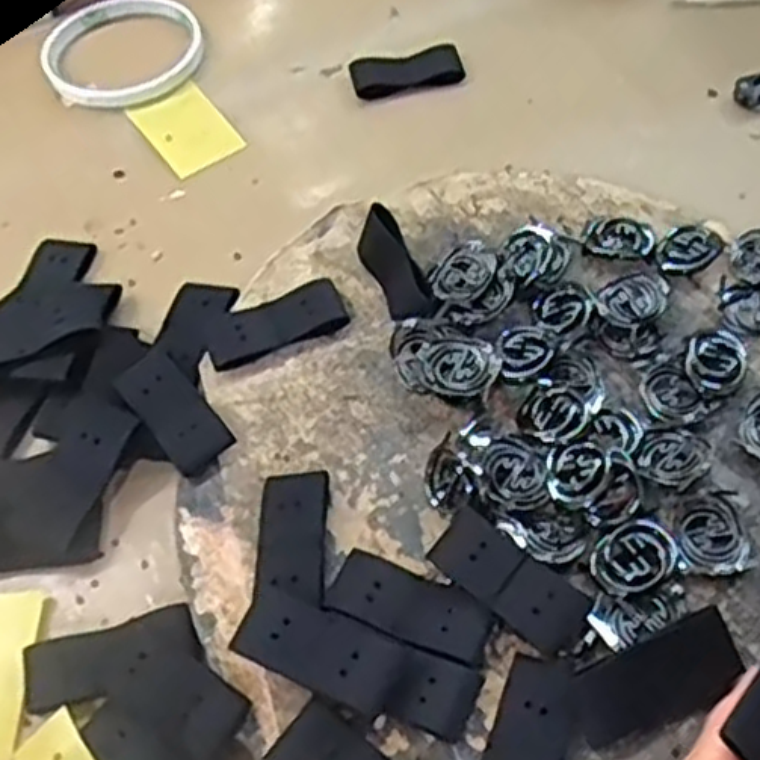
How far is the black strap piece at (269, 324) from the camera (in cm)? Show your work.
Endpoints: (207, 353), (344, 299)
True size ≈ 6.4 cm
Size in the image = √((344 − 207)² + (353 − 299)²) = 147 px
Focal length ≈ 960 px
Depth = focal length × true size ÷ size in the image = 960 × 6.4 ÷ 147 = 41.8 cm
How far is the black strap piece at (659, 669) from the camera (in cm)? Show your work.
Endpoints: (578, 726), (734, 643)
True size ≈ 6.1 cm
Size in the image = √((734 − 578)² + (726 − 643)²) = 177 px
Depth = focal length × true size ÷ size in the image = 960 × 6.1 ÷ 177 = 33.1 cm
